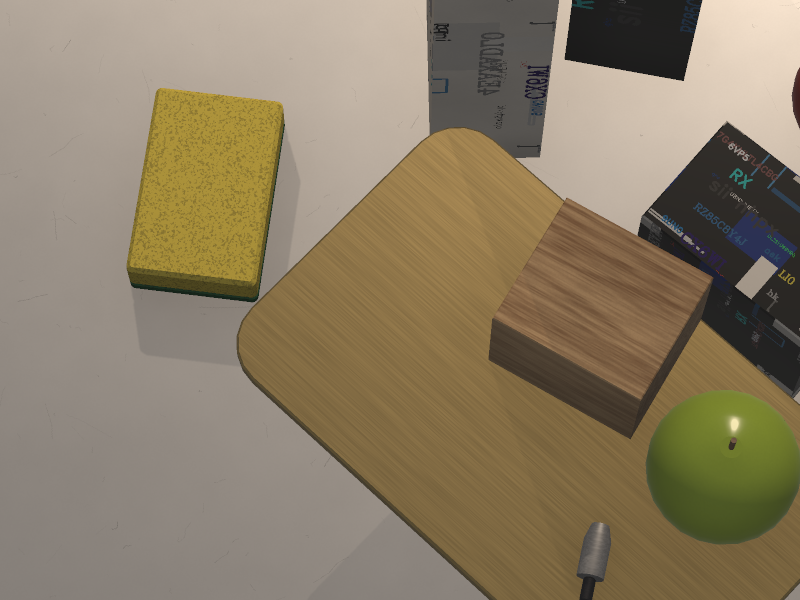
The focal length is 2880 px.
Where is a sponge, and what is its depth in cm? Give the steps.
Position in the image: (206, 195)
Endpoints: (190, 294), (220, 95)
Size in pixels = √((220 − 190)² + (294 − 95)²) = 201 px
Real size ≈ 9.7 cm
Depth = focal length × real size / size in pixels = 2880 × 9.7 / 201 = 139.0 cm
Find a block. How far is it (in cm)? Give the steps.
Position in the image: (598, 317)
Endpoints: (553, 395), (641, 238)
Size in pixels = √((641 − 553)² + (395 − 238)²) = 180 px
Real size ≈ 8.2 cm
Depth = focal length × real size / size in pixels = 2880 × 8.2 / 180 = 131.2 cm
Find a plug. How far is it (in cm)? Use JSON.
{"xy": [593, 558], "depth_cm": 123.1}
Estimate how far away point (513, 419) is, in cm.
126.4
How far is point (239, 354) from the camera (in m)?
1.275
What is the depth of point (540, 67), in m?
1.288
